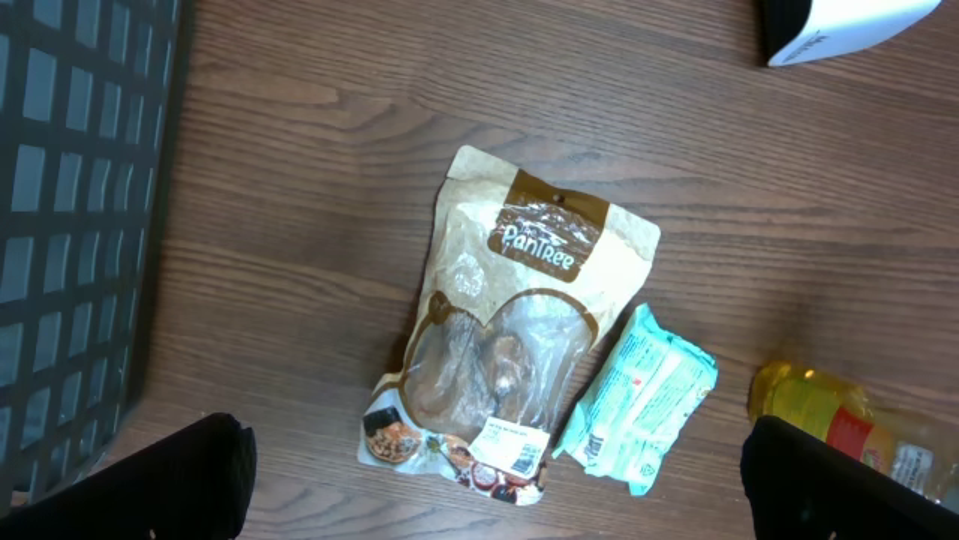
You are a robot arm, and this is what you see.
Relative to the camera, what is the 3D location of the brown snack pouch? Give three values in meters along the axes x right, y down, z forward. Answer: 0.041, -0.013, 0.337
In meters, what is the displacement from the camera's optical center to the teal packet? Use the axes x right, y down, z forward. Answer: 0.119, 0.078, 0.338
